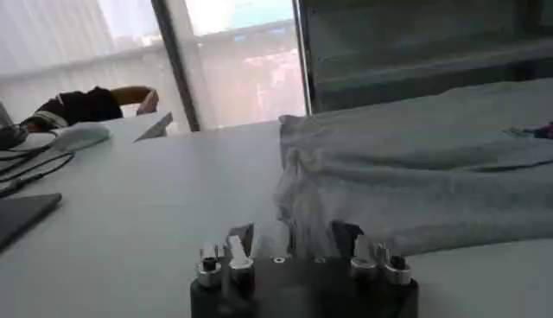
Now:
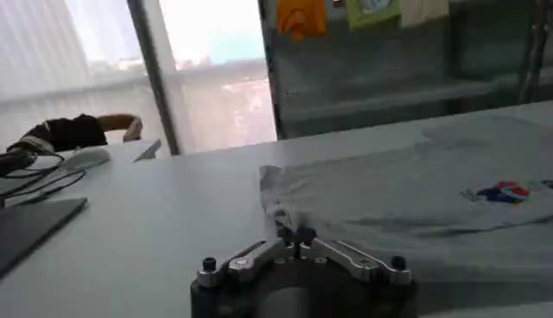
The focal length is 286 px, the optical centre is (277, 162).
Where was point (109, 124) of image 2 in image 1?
[124, 97]
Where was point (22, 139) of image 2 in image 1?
[36, 114]
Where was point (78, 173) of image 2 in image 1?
[66, 156]
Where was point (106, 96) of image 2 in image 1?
[121, 67]
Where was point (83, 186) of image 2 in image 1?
[68, 173]
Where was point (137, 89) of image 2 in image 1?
[153, 58]
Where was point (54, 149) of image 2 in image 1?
[66, 124]
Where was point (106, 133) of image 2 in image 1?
[122, 106]
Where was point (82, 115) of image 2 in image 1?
[96, 88]
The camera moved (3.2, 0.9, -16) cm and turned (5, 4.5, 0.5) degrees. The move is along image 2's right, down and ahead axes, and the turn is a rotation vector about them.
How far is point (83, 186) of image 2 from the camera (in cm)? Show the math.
Same point in image 1: (68, 173)
Lens distortion: small
Without the rotation = (68, 173) rotated by (-5, -4.5, -0.5) degrees = (30, 202)
Shift in x = 30 - 83 = -53 px
Pixels from centre = 30 - 277 = -247 px
Depth = (focal length * move right - pixels from centre * move ahead) / shift = (286 * 3.2 - (-247) * (-16)) / (-53) = (915.2 - 3952) / (-53) = -3036.8 / (-53) = 57.3 cm
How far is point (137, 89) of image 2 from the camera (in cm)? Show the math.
Same point in image 1: (153, 58)
Lens distortion: small
Without the rotation = (153, 58) rotated by (-5, -4.5, -0.5) degrees = (128, 83)
Shift in x = 128 - 137 = -9 px, too small to triangulate
Estimated depth ~ 176.8 cm
